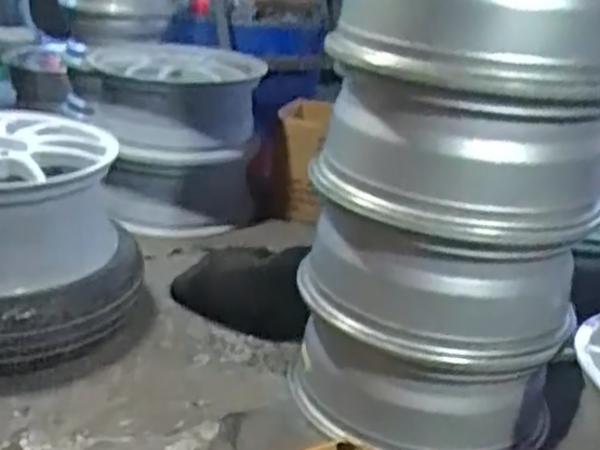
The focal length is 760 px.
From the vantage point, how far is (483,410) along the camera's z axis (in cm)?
128.7

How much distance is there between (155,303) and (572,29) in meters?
1.005

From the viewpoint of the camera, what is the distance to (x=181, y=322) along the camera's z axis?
1632mm

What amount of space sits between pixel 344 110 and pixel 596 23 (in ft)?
1.174

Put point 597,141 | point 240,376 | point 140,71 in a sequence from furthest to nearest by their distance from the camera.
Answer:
point 140,71 → point 240,376 → point 597,141

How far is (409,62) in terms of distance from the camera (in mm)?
1016

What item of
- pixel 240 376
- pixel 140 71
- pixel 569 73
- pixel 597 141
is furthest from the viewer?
pixel 140 71

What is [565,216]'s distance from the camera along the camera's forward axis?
1.082 metres

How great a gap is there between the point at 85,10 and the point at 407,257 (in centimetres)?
168.2

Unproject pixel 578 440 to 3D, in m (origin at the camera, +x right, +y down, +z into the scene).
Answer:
(0.402, 0.311, 1.118)

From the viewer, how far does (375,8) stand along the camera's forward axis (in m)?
1.071

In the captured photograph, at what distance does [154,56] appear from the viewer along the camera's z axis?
207.0 cm

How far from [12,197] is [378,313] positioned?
65.8 cm

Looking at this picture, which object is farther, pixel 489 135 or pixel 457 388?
pixel 457 388

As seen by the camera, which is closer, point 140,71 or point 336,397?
point 336,397

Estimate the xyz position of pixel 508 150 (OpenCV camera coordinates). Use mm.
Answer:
(290, -103, 1071)

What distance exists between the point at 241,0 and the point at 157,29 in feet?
1.067

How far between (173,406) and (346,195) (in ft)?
1.720

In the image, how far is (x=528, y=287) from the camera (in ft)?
3.719

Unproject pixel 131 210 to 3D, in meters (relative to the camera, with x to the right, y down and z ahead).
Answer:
(-0.469, -0.041, 2.086)

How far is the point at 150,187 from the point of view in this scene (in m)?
2.065

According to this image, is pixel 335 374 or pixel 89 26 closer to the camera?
pixel 335 374

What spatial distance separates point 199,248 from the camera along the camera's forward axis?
1.949 metres
